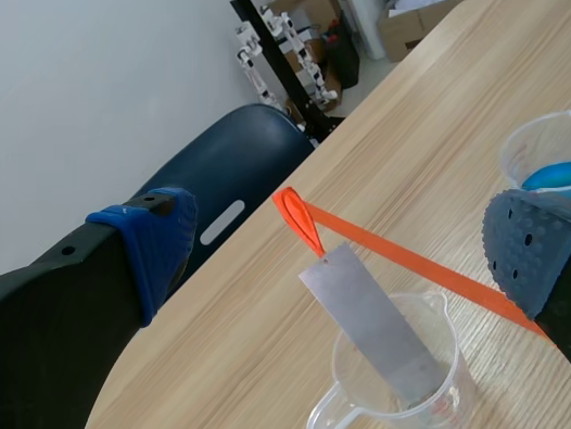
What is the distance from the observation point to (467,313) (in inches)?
14.93

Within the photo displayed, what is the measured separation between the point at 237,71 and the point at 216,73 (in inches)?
6.64

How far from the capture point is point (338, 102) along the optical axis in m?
2.338

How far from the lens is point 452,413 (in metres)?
0.288

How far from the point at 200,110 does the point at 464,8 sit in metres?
1.093

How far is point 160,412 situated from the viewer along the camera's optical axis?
0.493 metres

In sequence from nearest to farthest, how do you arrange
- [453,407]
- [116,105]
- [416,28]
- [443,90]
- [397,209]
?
1. [453,407]
2. [397,209]
3. [443,90]
4. [116,105]
5. [416,28]

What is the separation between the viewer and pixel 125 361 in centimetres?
58.8

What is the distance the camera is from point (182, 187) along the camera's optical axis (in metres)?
0.789

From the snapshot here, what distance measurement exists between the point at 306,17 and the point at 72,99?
171.1 centimetres

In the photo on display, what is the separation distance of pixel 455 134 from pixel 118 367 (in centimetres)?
54.8

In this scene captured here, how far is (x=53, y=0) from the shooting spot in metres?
1.184

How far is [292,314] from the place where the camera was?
0.487 metres

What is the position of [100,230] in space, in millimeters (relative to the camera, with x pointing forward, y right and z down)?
(92, -40, 3)

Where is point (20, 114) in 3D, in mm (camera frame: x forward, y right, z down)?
(1043, -641, -242)

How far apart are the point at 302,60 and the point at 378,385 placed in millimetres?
1987

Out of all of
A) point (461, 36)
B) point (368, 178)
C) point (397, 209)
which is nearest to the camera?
point (397, 209)

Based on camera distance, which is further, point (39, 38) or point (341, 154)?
point (39, 38)

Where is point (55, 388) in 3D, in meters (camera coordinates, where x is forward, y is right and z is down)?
(0.076, -0.041, 0.031)

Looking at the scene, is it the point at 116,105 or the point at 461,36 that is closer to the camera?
the point at 461,36

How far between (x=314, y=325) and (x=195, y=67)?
143.9 cm

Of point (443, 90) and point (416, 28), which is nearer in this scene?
point (443, 90)

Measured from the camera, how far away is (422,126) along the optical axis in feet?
1.955
